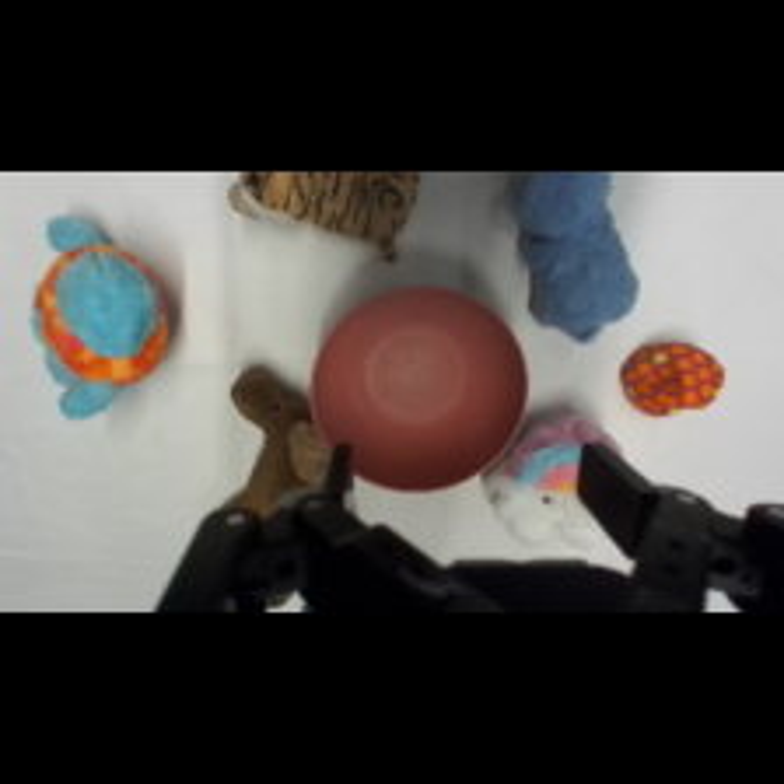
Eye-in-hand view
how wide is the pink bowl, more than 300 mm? no
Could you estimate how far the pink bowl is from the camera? Depth: 398 mm.
